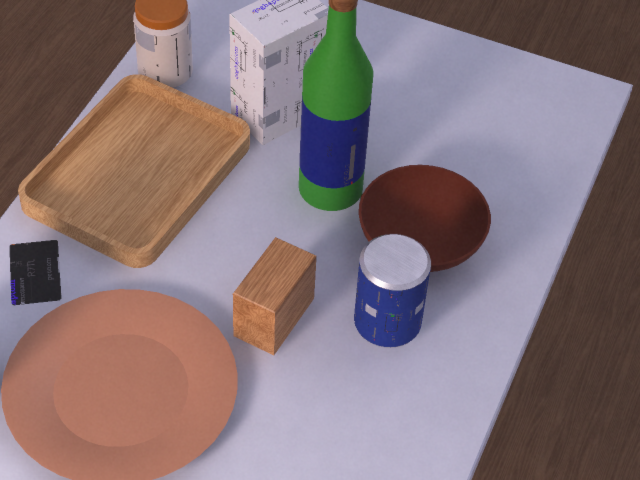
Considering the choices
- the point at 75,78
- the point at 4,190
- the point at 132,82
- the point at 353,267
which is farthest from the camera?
the point at 75,78

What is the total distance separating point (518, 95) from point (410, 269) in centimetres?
41.7

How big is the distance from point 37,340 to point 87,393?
0.083 metres

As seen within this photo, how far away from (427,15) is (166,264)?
4.470 feet

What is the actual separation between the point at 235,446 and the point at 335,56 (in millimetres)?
416

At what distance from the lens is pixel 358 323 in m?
1.519

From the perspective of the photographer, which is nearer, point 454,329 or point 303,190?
point 454,329

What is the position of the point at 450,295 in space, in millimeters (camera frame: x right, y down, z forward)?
(145, 62, 1571)

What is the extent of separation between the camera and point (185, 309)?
1.526 m

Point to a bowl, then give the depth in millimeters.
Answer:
[427,212], 1641 millimeters

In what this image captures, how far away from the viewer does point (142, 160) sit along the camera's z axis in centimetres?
167.8

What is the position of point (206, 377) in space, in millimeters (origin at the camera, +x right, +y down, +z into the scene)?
(-118, 144, 1478)

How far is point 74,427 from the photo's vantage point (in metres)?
1.441

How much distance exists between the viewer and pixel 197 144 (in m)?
1.698

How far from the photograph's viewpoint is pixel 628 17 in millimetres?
2822

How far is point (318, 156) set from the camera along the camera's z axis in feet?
5.175

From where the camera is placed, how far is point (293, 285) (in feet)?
4.835

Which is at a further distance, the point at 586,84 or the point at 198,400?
the point at 586,84

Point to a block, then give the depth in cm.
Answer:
(274,295), 146.4 cm
